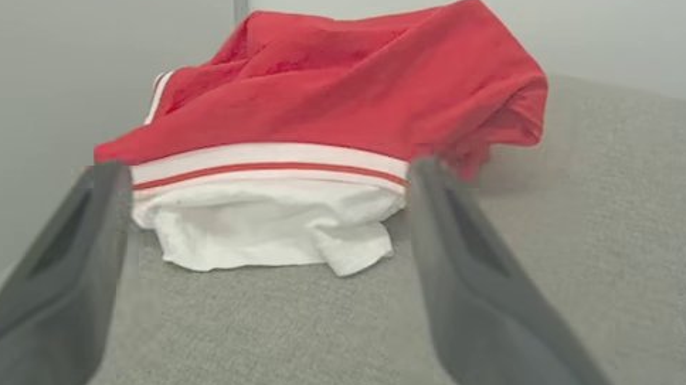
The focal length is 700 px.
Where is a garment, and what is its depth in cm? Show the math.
Position in the image: (333, 112)
Endpoints: (159, 245), (494, 14)
Size in the image = √((494 − 159)² + (245 − 14)²) = 407 px
True size ≈ 20.7 cm
Distance = focal length × true size / size in the image = 700 × 20.7 / 407 = 35.6 cm
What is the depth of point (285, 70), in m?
0.35
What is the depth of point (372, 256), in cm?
33.2
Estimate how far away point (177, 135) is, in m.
0.35
